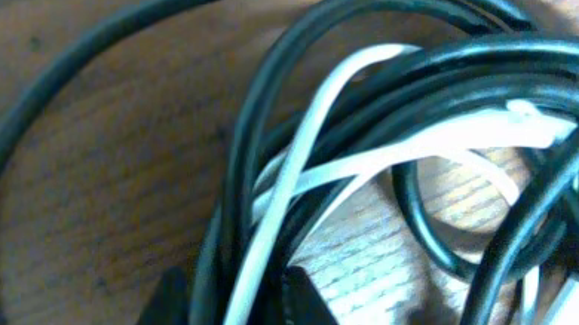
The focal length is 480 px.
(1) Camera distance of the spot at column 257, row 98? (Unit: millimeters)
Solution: 86 millimeters
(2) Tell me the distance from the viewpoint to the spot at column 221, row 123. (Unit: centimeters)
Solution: 9.6 centimeters
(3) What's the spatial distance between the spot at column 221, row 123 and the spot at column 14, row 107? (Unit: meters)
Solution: 0.040 meters
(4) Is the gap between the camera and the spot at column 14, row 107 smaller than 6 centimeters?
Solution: No
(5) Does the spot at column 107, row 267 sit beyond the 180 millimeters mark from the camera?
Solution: No
